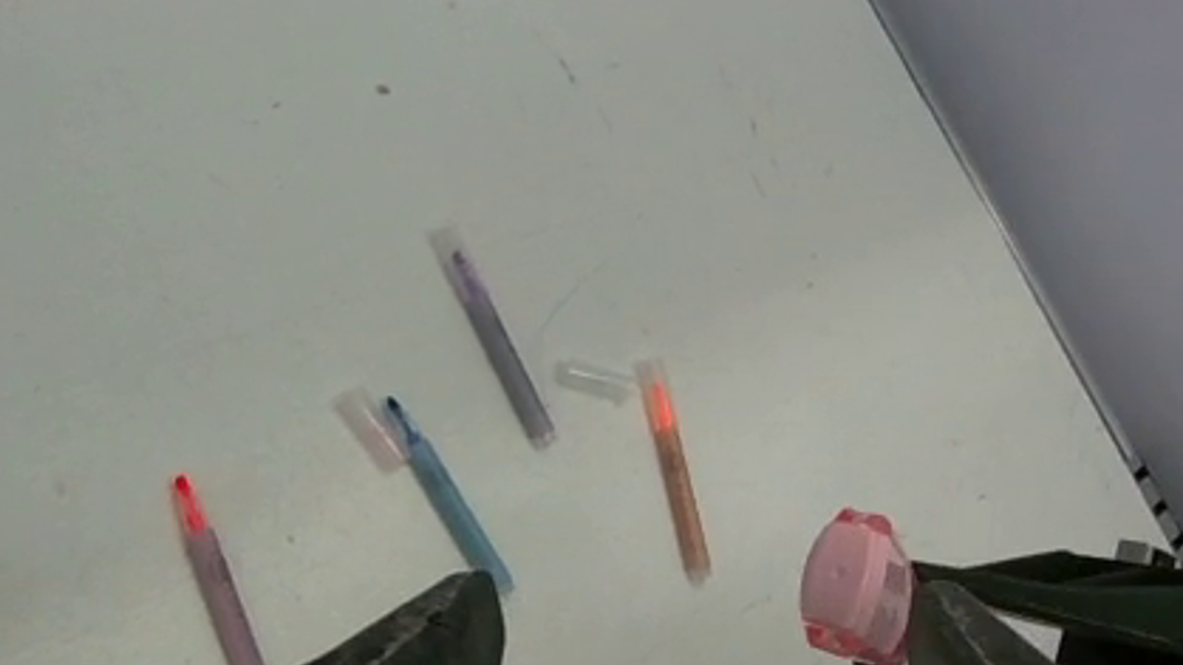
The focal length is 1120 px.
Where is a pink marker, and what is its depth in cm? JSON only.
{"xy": [858, 573], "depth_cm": 19.7}
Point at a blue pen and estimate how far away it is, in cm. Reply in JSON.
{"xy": [437, 482], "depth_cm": 51.3}
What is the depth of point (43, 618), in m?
0.419
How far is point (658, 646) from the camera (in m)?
0.559
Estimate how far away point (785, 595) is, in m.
0.610
